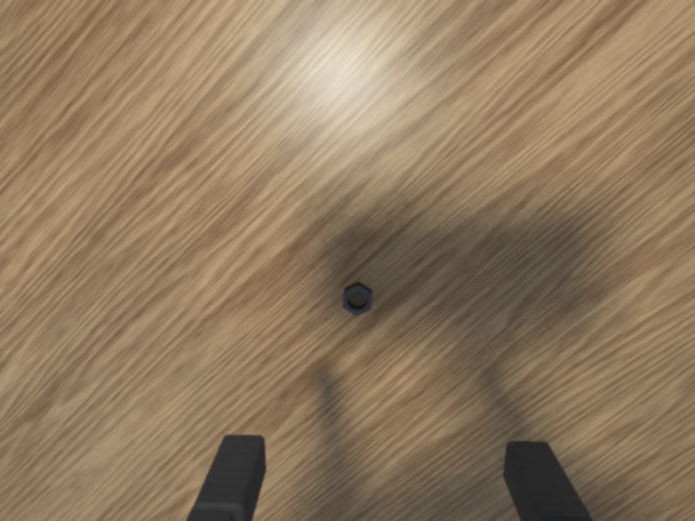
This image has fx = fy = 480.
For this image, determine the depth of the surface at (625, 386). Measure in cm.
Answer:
23
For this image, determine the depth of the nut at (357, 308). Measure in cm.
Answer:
22
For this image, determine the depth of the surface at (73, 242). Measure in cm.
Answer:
22
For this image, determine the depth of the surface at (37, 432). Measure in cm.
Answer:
25
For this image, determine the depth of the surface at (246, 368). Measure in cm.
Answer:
24
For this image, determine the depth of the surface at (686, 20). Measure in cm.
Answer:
19
